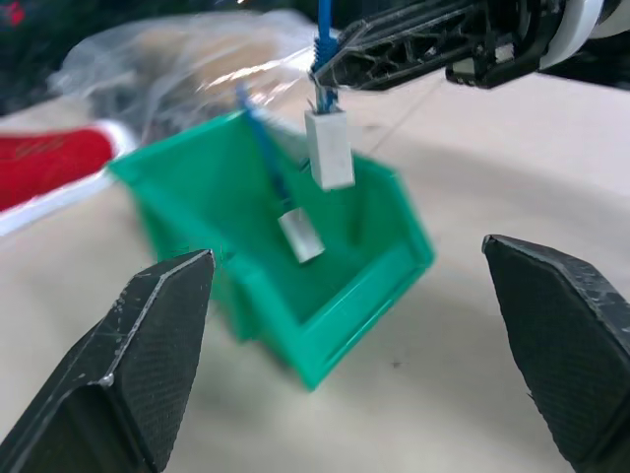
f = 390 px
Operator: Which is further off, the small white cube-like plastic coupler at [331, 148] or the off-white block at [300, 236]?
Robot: the off-white block
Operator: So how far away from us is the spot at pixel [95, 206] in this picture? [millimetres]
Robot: 355 mm
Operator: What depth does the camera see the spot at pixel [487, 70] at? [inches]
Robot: 6.1 in
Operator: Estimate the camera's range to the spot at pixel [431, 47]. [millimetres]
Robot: 144 mm
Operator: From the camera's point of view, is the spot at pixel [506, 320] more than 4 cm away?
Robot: yes
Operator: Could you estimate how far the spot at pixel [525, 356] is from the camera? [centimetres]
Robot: 8.3 cm
